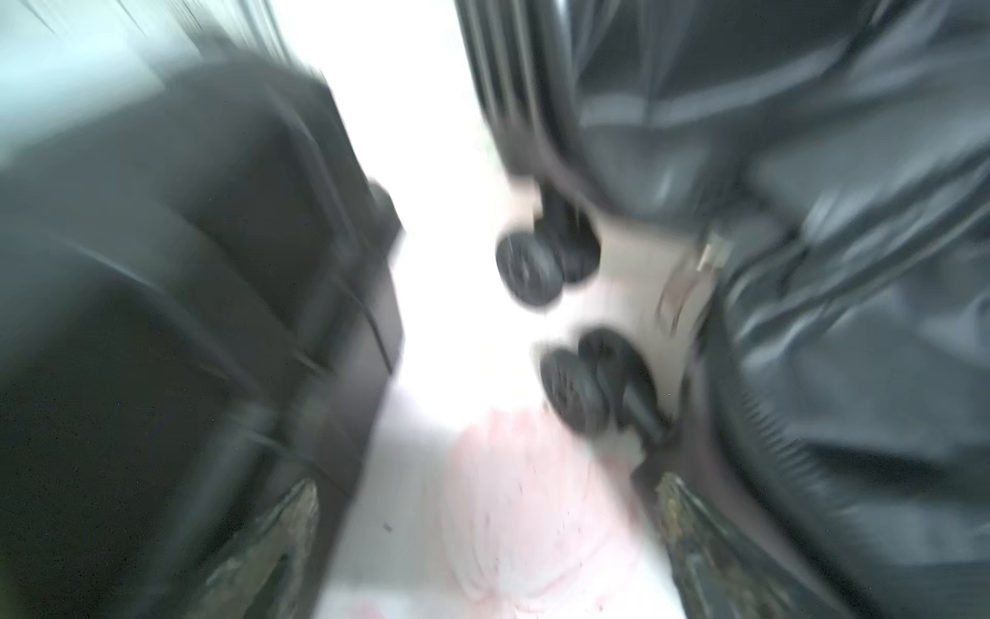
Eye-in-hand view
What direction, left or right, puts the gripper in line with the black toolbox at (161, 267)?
left
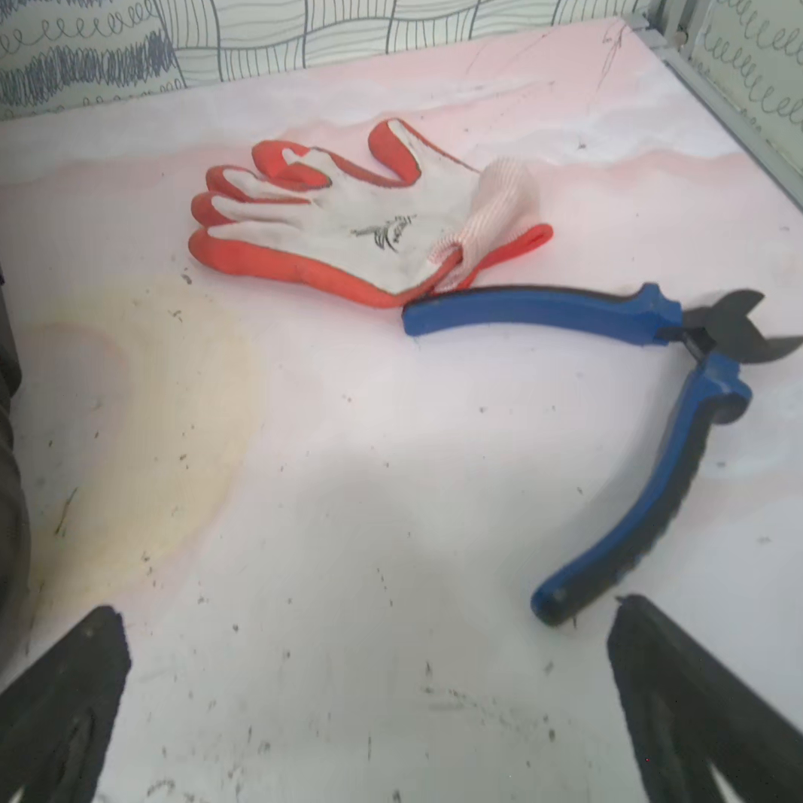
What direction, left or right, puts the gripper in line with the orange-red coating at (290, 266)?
left
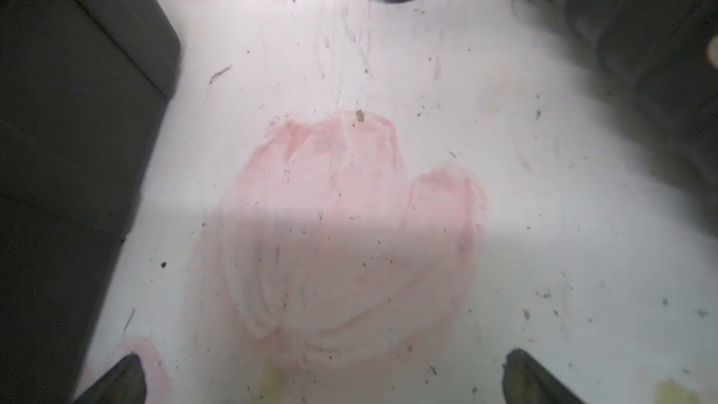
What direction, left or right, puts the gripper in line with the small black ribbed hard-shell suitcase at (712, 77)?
right
